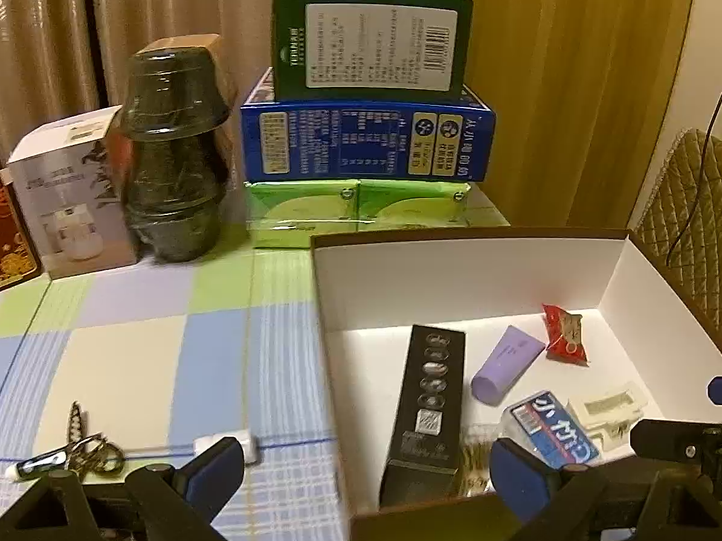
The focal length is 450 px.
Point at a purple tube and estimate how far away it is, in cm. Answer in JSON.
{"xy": [507, 364], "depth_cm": 39.7}
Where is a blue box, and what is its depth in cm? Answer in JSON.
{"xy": [368, 141], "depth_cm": 45.7}
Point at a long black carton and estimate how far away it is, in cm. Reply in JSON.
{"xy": [428, 410], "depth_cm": 29.4}
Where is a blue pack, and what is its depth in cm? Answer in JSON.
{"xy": [552, 428], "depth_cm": 34.3}
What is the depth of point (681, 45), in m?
0.595
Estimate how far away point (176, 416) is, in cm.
37.2
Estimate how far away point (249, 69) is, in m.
1.162
